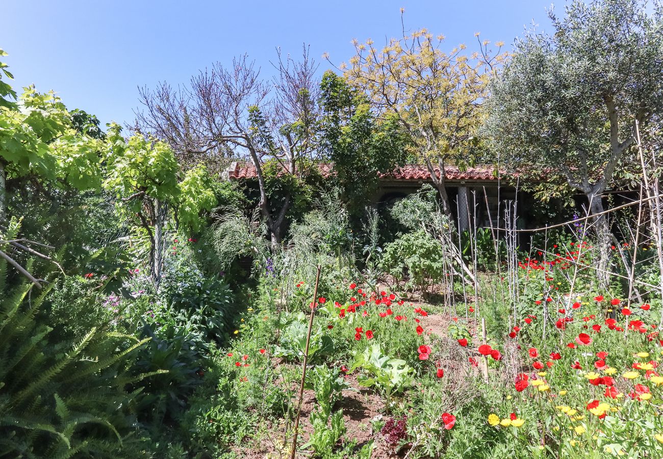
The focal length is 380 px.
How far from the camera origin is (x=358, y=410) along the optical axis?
2.99 metres

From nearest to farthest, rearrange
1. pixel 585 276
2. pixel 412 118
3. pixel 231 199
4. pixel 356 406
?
pixel 356 406
pixel 585 276
pixel 231 199
pixel 412 118

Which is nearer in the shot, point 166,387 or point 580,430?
point 580,430

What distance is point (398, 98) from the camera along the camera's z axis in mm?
10188

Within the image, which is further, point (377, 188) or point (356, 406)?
point (377, 188)

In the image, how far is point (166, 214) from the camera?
239 inches

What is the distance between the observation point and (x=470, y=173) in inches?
384

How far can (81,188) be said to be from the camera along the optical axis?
10.1 feet

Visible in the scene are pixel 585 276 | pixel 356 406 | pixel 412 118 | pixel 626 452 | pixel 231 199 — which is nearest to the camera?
pixel 626 452

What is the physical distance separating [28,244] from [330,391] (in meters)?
2.20

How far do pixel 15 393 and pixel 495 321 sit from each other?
3.84 metres

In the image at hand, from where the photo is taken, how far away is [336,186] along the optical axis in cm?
884

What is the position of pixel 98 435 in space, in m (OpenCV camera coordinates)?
(-1.29, 1.14, 2.08)

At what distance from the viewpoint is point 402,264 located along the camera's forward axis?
646 cm

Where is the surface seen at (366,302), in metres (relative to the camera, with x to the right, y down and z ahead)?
(0.46, 0.95, 4.92)

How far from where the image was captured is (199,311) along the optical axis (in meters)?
4.53

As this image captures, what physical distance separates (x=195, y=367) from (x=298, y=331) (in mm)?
1016

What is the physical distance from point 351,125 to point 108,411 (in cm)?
775

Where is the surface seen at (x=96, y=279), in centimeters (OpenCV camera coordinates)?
(-172, 37, 275)

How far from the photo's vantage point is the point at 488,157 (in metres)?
9.84

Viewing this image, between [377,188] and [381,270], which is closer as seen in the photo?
[381,270]

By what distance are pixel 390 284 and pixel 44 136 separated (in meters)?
5.66

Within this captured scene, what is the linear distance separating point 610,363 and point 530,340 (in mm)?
823
